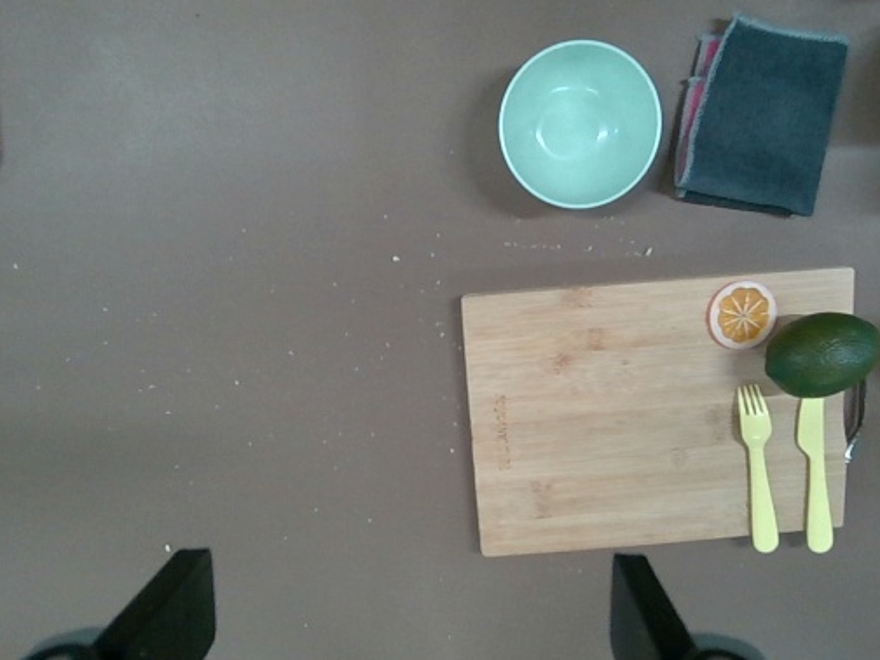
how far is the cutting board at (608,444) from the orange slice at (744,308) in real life ~161mm
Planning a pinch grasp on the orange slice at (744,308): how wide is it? ~57mm
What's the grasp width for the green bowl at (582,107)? ~119mm
